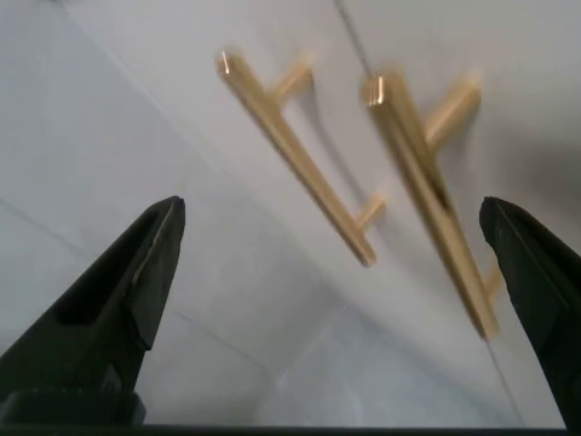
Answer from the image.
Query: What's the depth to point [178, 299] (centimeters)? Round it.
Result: Estimated at 69 cm.
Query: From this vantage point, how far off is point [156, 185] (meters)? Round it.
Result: It's 0.60 m away.
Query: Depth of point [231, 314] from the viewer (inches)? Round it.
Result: Its depth is about 30 in.
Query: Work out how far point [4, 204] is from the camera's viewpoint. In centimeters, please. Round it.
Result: It's 51 cm away.
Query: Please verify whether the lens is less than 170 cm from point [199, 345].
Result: yes
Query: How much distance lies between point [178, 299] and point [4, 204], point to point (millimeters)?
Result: About 292 mm, straight-line.
